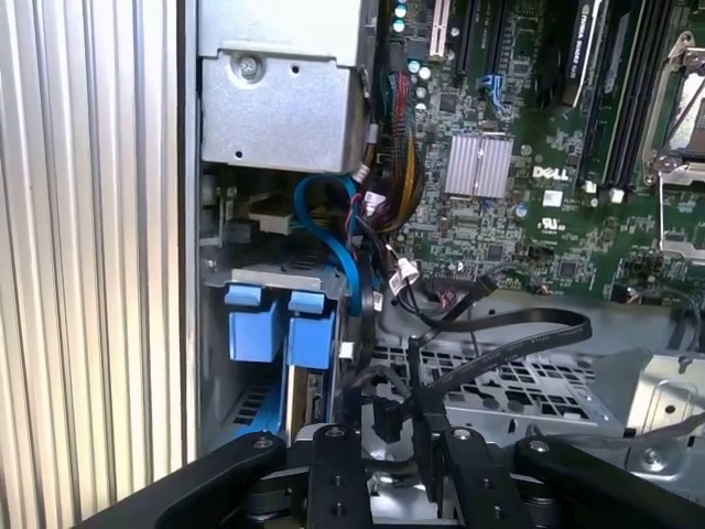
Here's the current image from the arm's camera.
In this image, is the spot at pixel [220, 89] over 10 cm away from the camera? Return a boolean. True
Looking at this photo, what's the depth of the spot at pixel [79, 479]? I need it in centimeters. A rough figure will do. ~43 cm.
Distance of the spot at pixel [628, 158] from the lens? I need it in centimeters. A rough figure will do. ~31 cm.
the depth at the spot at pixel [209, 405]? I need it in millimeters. ~251 mm.
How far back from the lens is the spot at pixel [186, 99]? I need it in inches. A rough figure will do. ~7 in.
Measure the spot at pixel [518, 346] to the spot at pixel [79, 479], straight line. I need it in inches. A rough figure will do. ~18 in.
